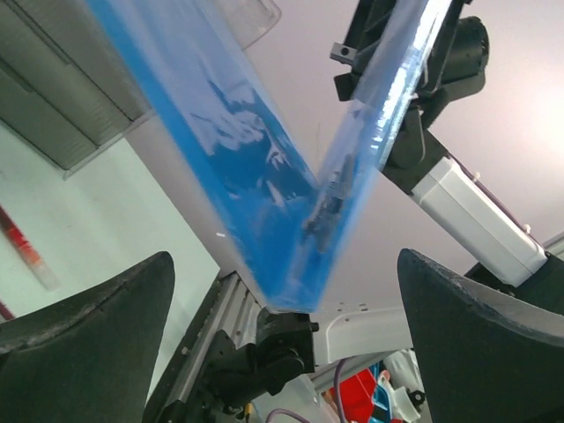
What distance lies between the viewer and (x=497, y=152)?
0.687 metres

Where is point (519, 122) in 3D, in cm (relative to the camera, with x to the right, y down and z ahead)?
(43.1, -16.1, 67.4)

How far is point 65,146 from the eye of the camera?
441mm

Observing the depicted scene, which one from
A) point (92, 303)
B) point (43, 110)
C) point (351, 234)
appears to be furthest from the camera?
point (351, 234)

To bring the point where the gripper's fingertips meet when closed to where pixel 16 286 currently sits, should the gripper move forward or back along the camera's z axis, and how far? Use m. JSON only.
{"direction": "forward", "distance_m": 0.169}

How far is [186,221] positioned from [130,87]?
14.45 inches

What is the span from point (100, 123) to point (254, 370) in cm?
33.6

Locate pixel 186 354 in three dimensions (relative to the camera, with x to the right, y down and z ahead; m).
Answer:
(-0.121, 0.181, 0.479)

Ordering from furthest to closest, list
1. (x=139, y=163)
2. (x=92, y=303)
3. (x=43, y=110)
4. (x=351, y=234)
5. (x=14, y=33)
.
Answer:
1. (x=351, y=234)
2. (x=139, y=163)
3. (x=43, y=110)
4. (x=14, y=33)
5. (x=92, y=303)

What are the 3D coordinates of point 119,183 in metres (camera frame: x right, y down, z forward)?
(-0.244, -0.042, 0.572)

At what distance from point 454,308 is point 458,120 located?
0.670 metres

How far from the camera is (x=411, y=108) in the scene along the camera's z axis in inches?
13.69

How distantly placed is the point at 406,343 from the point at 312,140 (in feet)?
1.364

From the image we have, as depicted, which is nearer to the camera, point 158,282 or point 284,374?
point 158,282

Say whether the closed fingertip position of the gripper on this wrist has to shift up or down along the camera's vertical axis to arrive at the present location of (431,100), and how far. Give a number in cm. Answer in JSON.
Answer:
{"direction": "up", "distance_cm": 12.2}

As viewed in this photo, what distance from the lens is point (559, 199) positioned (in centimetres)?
70.0

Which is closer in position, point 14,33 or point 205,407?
point 14,33

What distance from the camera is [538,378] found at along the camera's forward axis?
6.4 cm

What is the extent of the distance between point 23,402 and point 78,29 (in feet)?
1.341

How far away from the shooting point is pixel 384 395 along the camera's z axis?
1042mm

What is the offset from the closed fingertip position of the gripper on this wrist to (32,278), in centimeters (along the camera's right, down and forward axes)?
(-22.3, 4.1, 18.7)

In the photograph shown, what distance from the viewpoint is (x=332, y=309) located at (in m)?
0.457

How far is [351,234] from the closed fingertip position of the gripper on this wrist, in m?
0.617

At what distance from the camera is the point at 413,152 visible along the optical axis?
355 mm

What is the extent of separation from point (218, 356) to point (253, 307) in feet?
0.816

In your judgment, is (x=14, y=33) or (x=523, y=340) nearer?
(x=523, y=340)

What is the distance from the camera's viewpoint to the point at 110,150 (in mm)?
607
